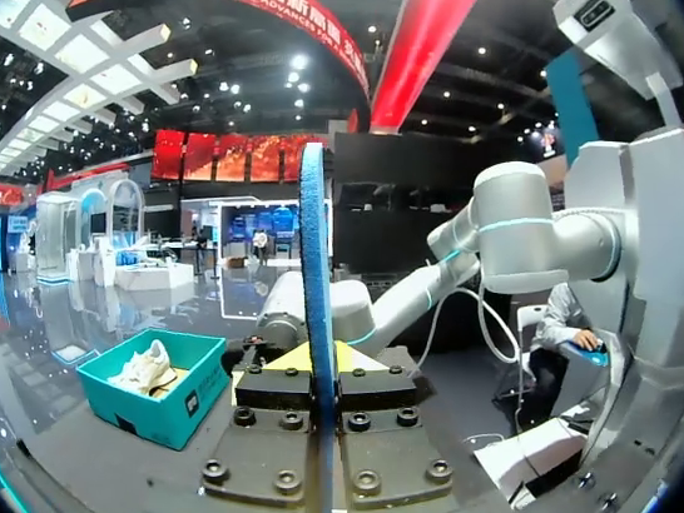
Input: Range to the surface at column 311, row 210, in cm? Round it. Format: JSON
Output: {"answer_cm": 8}
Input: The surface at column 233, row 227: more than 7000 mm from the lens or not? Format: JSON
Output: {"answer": false}
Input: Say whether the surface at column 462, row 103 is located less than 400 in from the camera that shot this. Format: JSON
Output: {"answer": true}
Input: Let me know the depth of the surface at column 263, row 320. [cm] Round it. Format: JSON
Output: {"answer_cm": 42}
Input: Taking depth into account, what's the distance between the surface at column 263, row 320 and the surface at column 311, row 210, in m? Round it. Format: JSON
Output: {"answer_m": 0.38}
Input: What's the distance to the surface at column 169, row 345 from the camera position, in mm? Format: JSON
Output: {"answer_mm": 701}
